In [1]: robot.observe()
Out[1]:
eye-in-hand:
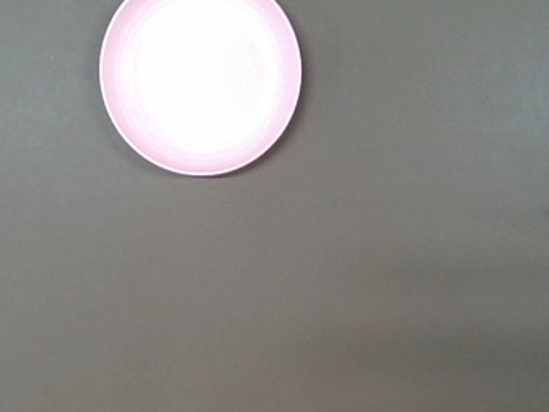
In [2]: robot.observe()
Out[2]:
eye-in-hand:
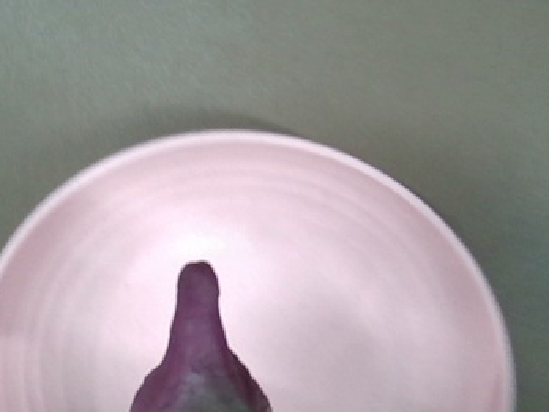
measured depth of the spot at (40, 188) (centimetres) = 23.4
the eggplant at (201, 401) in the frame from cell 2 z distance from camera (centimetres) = 12.3
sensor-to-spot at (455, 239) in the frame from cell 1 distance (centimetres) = 66.0
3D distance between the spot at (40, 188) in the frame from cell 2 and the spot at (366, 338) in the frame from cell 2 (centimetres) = 13.8
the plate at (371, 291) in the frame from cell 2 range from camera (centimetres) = 22.8
